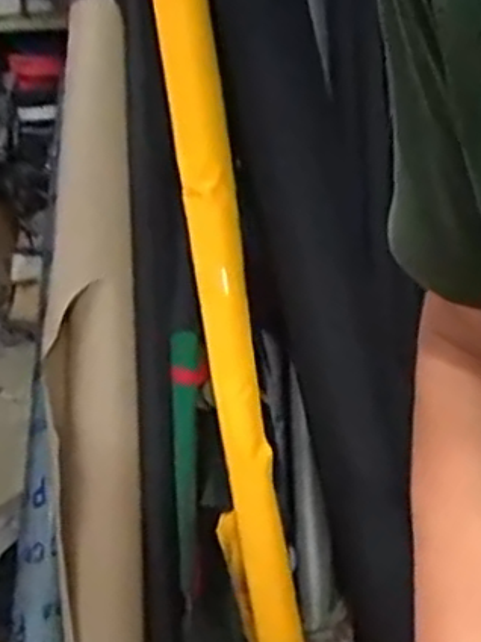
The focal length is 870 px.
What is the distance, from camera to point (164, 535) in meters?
1.67

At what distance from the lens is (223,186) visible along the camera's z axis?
64.38 inches

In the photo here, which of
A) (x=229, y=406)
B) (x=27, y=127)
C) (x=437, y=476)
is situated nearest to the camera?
(x=437, y=476)

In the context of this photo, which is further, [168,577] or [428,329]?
[168,577]

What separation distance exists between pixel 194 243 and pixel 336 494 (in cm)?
57.9

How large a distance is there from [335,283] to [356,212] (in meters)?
0.16

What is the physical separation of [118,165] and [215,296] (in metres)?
0.31

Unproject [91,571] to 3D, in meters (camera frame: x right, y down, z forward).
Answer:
(-0.290, 0.490, 1.712)

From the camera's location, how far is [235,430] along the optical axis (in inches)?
63.59

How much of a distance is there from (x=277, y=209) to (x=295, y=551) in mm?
657

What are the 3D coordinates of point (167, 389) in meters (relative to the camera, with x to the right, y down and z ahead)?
(-0.137, 0.130, 1.648)

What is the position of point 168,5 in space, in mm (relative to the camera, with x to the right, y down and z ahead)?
(-130, -578, 1644)

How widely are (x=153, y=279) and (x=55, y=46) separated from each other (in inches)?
41.71

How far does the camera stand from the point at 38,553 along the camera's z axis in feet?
5.52

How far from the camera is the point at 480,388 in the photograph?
39.4cm

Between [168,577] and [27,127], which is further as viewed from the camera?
[27,127]

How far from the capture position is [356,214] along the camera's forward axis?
1784mm

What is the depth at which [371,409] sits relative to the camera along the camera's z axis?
1789mm

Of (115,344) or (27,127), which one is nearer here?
(115,344)

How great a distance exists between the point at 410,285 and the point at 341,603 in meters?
0.68

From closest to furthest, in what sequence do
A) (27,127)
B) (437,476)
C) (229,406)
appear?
1. (437,476)
2. (229,406)
3. (27,127)

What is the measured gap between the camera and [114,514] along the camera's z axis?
1.75m

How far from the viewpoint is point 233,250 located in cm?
162.0
